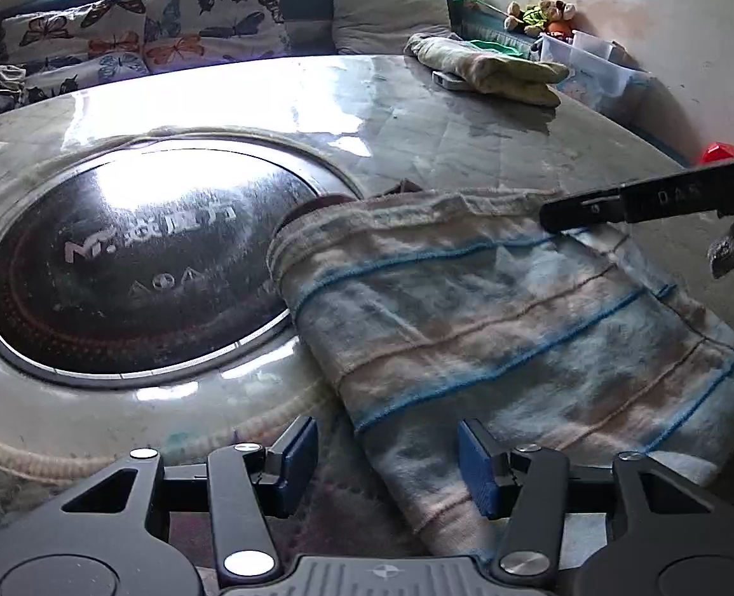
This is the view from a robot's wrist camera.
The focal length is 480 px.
extra depth of point column 483, row 46 over point column 508, row 180 (centimetres): 150.1
point column 495, row 454 ↔ point column 365, row 400 distance (centimetres): 6.8
point column 642, row 91 observed depth (centimetres): 153.9
